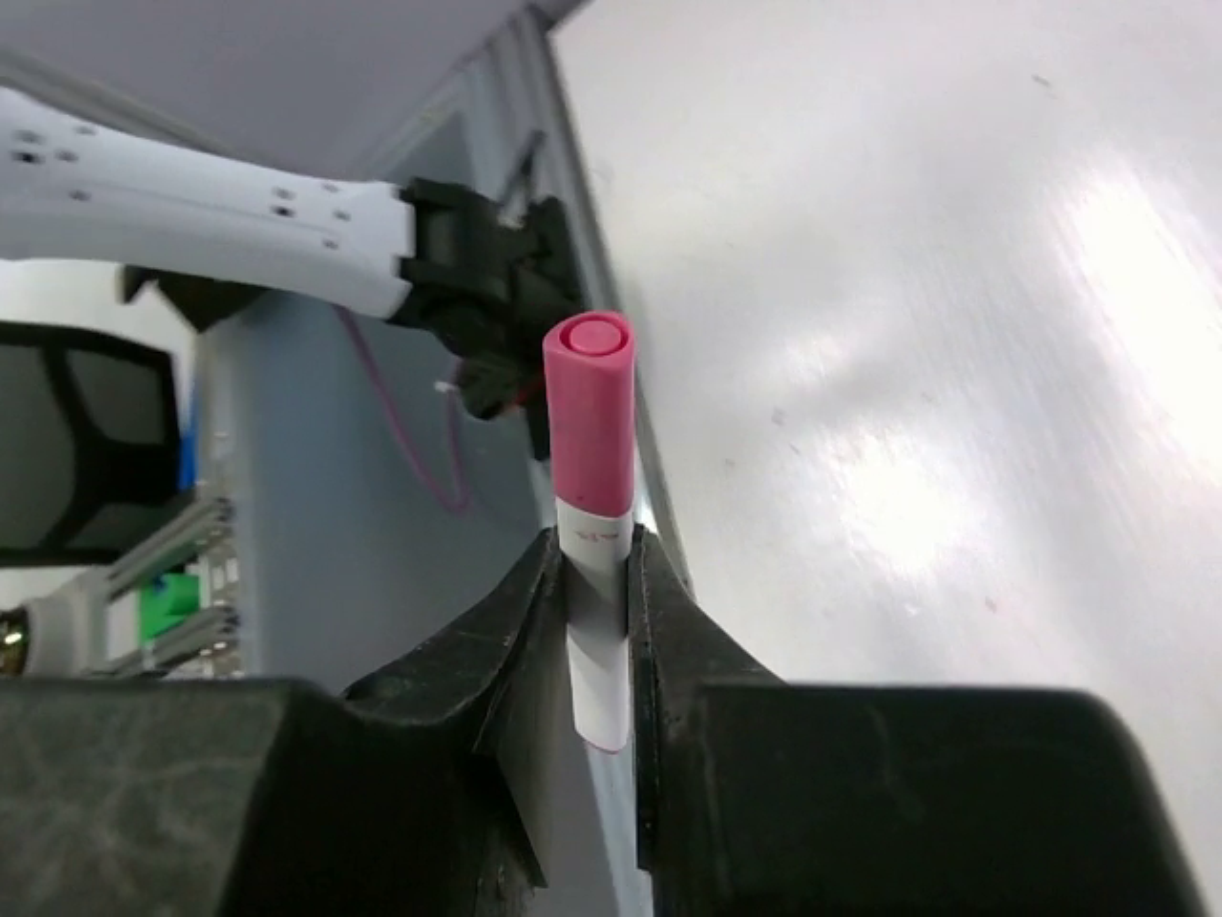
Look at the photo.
Query: What's the actual width across the pink cap located at (587,348) (inches)? Digits only.
Result: 0.5
Query: Estimate how far from the lens the pink cap located at (587,348) is. In inches, please. Digits only.
Result: 3.8
